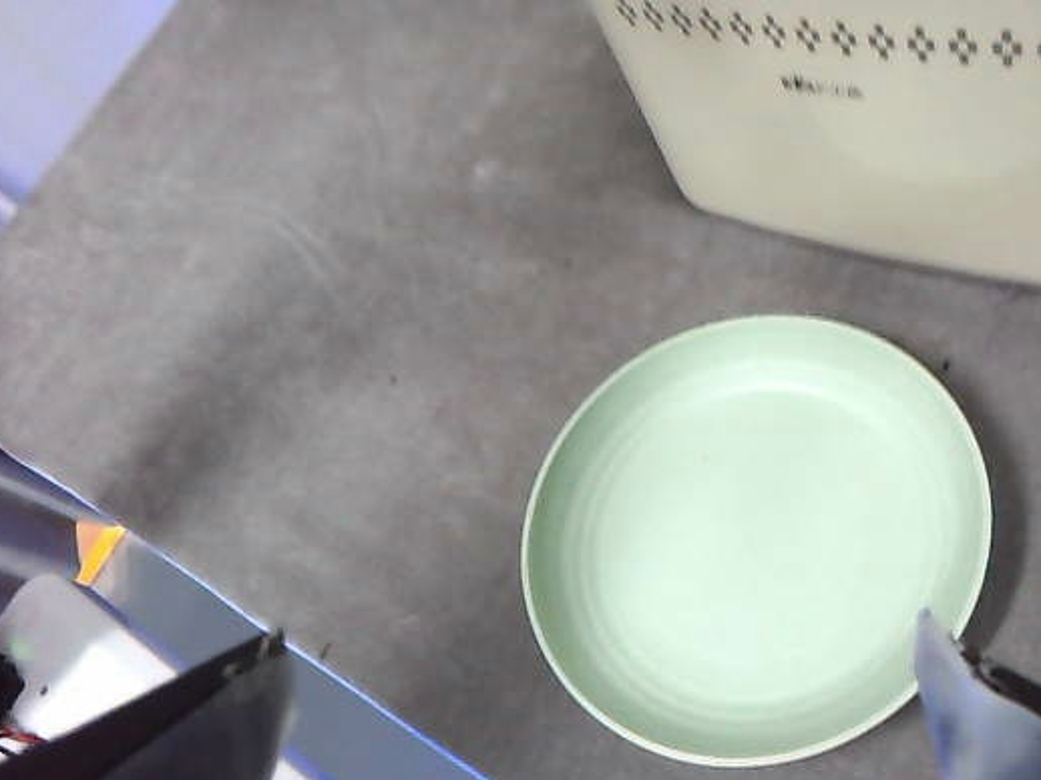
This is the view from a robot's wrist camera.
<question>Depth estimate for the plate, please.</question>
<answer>about 395 mm</answer>
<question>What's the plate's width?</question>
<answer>about 196 mm</answer>
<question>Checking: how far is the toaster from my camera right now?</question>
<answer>about 319 mm</answer>
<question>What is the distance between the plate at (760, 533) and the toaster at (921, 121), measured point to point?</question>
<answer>about 173 mm</answer>
